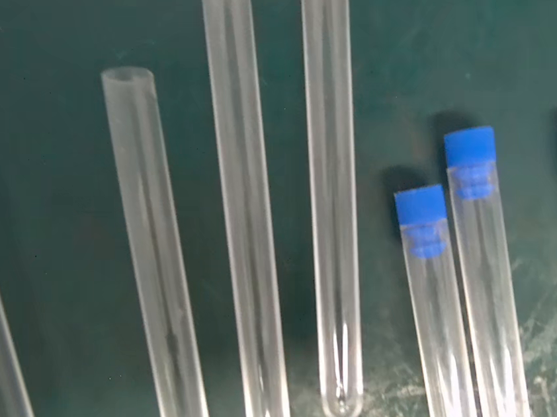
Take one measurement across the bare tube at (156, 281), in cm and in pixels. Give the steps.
True size ~ 1.5 cm
Edges: (137, 285), (185, 277)
Apparent size = sqrt((185 - 137)**2 + (285 - 277)**2) = 49 px
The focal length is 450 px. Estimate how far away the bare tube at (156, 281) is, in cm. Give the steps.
Depth = focal length * true size / apparent size = 450 * 1.5 / 49 = 13.8 cm
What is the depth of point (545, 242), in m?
0.14
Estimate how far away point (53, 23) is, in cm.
14.1
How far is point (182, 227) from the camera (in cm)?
14.3
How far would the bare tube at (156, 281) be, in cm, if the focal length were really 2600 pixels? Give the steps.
Depth = focal length * true size / apparent size = 2600 * 1.5 / 49 = 79.6 cm
